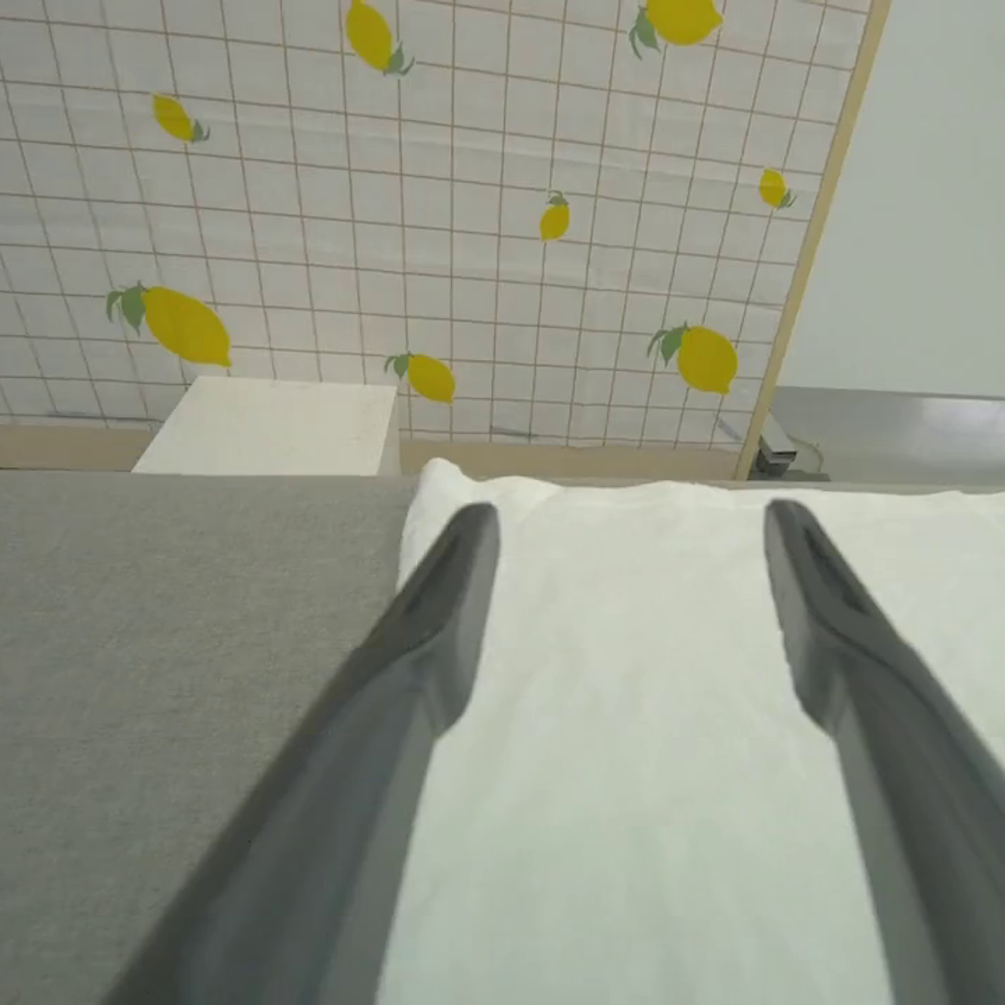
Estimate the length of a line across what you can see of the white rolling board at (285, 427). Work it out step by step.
True size ≈ 23.5 cm
Opposite edges: (163, 424), (396, 431)
Size in the image = √((396 - 163)² + (431 - 424)²) = 233 px
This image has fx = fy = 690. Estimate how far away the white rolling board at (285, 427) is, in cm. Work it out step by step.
Distance from the camera = focal length × true size / size in the image = 690 × 23.5 / 233 = 69.6 cm
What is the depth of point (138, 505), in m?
0.299
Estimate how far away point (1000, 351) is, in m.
1.117
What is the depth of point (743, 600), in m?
0.286
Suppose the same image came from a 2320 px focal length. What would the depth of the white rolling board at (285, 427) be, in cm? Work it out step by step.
Distance from the camera = focal length × true size / size in the image = 2320 × 23.5 / 233 = 234.0 cm
